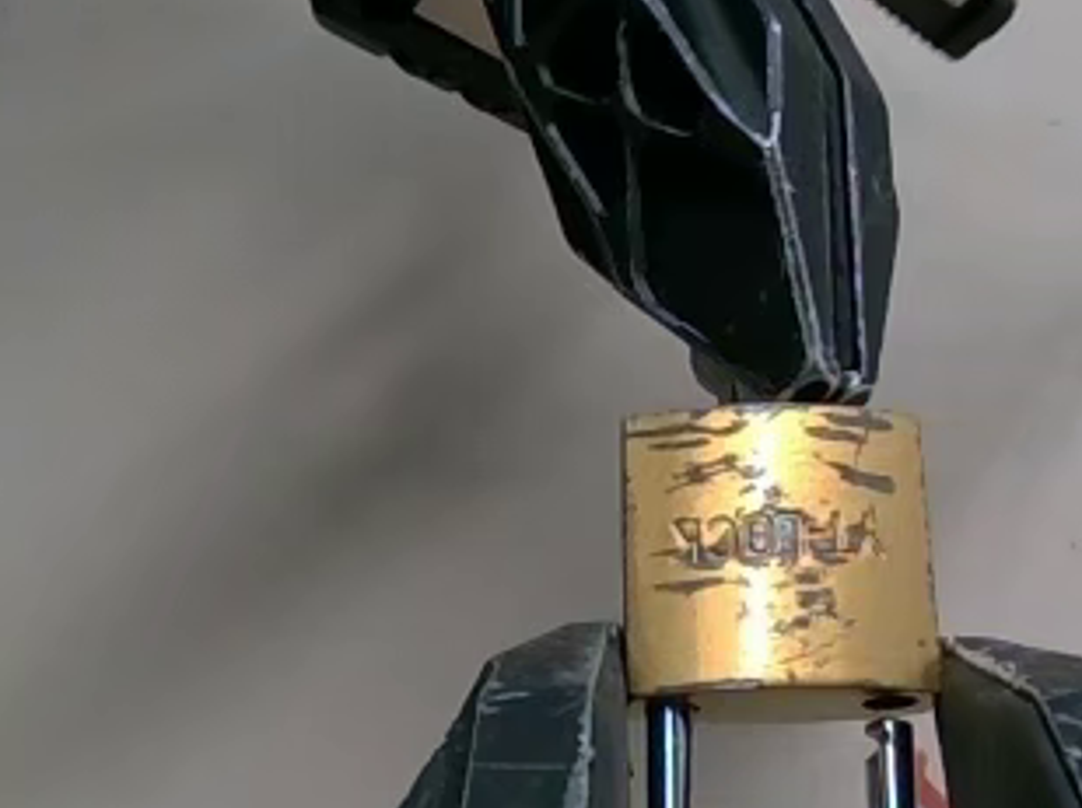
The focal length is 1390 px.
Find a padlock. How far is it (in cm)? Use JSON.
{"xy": [779, 515], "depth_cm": 10.2}
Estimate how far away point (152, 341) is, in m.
0.229
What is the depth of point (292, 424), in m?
0.224
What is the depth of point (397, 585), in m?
0.210
